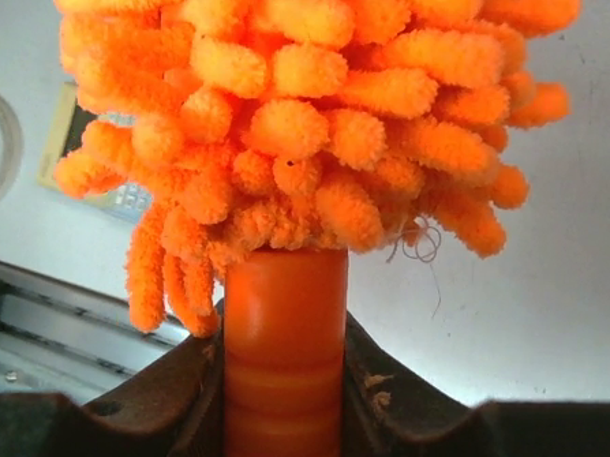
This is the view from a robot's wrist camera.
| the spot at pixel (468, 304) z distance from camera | 299 mm |
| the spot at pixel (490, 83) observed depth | 90 mm |
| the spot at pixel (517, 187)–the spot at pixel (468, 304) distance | 205 mm |
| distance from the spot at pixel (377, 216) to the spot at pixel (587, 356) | 238 mm |
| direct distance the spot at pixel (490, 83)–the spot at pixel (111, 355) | 345 mm |
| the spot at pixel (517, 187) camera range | 107 mm |
